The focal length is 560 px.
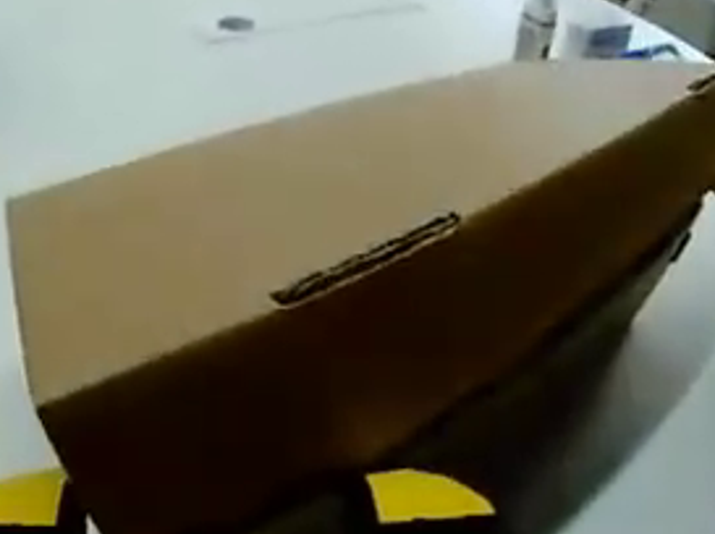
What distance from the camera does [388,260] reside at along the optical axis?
3.55 inches

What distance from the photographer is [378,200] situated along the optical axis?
111 mm

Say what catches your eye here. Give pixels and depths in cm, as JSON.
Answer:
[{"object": "shoe box", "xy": [383, 297], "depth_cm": 9.1}]

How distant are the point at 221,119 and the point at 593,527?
367 millimetres

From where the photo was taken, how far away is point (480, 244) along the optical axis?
10.3 cm

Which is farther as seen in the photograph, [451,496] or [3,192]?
[3,192]

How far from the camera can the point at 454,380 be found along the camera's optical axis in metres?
0.114

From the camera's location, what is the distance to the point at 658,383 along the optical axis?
0.283 m

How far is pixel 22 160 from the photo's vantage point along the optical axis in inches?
13.36

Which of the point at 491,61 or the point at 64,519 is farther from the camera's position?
the point at 491,61

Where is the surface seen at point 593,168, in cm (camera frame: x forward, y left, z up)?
(12.6, -5.9, 2.2)

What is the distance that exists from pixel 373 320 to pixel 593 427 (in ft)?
0.716

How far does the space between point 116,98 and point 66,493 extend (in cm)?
40.1

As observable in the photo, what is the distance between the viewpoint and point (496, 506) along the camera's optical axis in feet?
0.739

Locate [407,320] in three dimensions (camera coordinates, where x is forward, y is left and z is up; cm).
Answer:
(9.7, -0.9, -0.9)

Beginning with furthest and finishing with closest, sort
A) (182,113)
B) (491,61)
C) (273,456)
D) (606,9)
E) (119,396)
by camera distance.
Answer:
(606,9) → (491,61) → (182,113) → (273,456) → (119,396)

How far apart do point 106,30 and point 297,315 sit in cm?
56.1

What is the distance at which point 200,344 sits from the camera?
0.075 m
